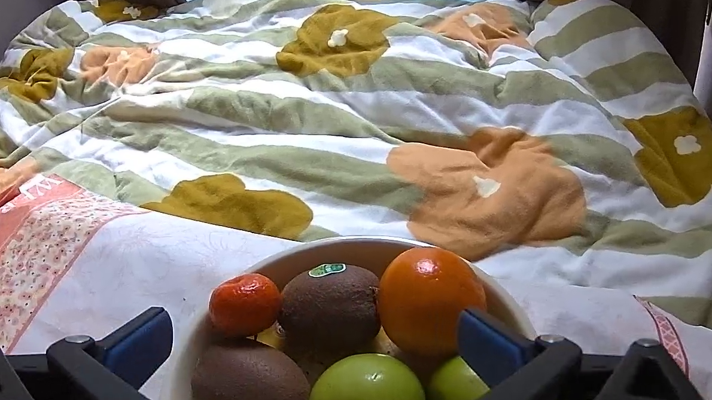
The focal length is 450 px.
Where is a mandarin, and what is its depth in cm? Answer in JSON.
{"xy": [425, 287], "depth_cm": 20.9}
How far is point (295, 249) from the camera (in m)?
0.274
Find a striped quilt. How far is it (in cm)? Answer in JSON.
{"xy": [542, 142], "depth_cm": 59.6}
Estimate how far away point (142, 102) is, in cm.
87.9
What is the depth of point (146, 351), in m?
0.109
